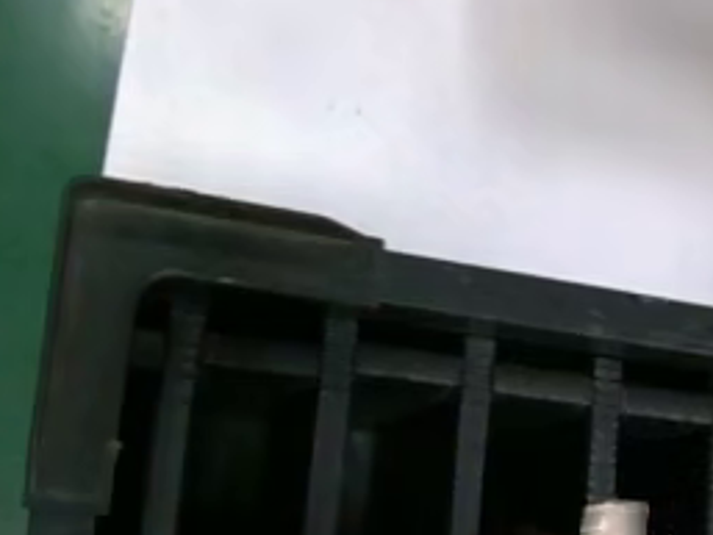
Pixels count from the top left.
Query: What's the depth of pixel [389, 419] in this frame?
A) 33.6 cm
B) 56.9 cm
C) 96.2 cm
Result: A) 33.6 cm
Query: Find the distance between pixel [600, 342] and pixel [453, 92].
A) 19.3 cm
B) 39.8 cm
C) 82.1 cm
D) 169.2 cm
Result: A) 19.3 cm
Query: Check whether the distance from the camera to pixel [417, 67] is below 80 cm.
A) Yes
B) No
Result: A) Yes
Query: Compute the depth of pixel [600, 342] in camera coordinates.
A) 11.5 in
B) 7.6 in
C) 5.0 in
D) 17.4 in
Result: A) 11.5 in
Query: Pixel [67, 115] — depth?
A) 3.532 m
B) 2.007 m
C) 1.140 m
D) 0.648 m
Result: C) 1.140 m
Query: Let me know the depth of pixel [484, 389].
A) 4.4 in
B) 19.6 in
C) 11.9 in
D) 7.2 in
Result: C) 11.9 in
